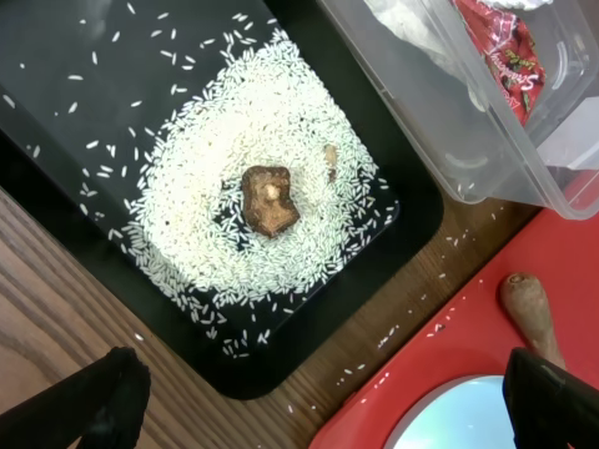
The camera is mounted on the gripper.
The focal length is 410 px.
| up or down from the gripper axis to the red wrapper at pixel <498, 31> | up |
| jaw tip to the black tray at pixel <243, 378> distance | 185 mm |
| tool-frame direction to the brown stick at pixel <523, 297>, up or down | down |
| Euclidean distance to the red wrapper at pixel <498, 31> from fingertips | 278 mm |
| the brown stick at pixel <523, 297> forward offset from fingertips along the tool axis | 193 mm |
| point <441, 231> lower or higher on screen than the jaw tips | higher |
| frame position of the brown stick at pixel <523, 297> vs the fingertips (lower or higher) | higher |
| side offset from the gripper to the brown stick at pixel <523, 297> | 158 mm to the right |
